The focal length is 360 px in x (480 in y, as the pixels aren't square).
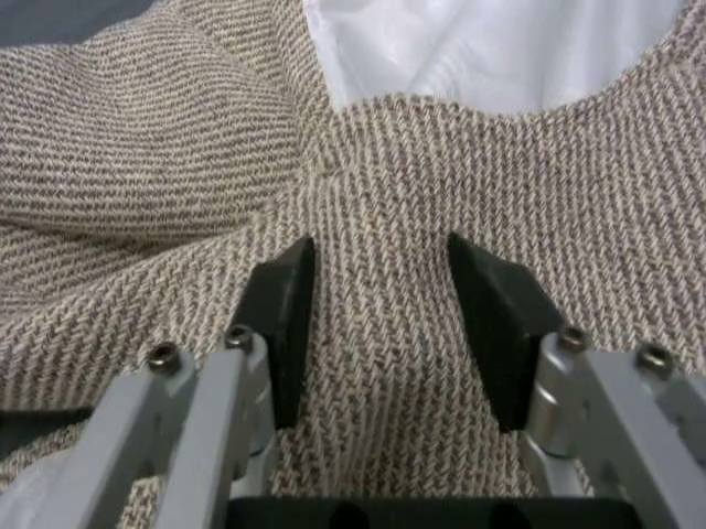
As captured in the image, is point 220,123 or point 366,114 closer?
point 366,114

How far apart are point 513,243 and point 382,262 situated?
0.057 metres

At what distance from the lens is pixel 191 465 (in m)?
0.060

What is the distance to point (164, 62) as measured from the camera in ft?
0.715

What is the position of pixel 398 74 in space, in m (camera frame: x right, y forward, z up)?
(0.029, 0.209, 0.084)

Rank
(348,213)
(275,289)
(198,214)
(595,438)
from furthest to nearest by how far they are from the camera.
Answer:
(198,214) > (348,213) > (275,289) > (595,438)

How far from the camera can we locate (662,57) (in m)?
0.164

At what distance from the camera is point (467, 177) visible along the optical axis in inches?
5.71

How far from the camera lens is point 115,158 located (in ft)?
0.609

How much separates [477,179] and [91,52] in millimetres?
236

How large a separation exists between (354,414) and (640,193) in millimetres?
136

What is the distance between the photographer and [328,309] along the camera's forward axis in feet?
0.415

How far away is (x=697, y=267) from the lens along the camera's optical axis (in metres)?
0.135

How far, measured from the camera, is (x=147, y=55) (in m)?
0.219

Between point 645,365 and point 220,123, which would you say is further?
point 220,123

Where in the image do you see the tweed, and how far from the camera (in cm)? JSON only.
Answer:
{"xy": [385, 198], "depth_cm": 13.7}

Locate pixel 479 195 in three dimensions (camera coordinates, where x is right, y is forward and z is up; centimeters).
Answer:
(5.3, 14.6, 2.1)

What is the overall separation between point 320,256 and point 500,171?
0.260ft
